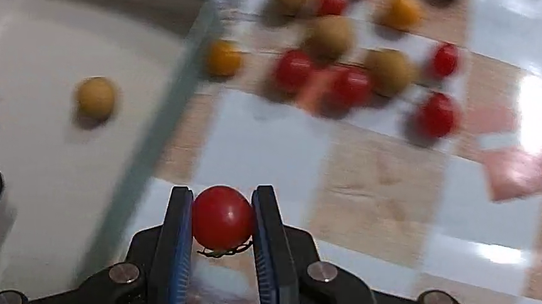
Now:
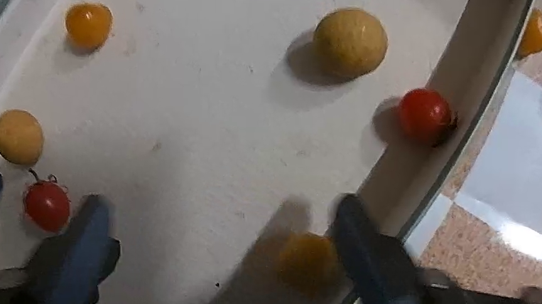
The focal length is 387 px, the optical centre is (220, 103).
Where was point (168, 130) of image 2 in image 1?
[16, 171]
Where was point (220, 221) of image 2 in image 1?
[46, 221]
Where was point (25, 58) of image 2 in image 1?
out of view
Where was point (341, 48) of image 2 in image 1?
[83, 101]
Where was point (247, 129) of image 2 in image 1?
[55, 162]
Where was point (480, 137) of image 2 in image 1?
[198, 140]
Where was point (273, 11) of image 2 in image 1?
[67, 88]
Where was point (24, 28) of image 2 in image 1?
out of view
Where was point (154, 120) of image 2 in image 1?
[10, 166]
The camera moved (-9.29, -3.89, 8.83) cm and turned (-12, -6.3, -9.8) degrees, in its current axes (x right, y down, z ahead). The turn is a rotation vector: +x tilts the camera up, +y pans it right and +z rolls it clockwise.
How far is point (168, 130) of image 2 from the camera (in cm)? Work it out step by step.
In image 1: (16, 171)
Lens distortion: too large to triangulate
Depth ≈ 16.7 cm
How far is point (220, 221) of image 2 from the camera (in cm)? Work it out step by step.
In image 1: (46, 221)
Lens distortion: too large to triangulate
Depth ≈ 15.3 cm
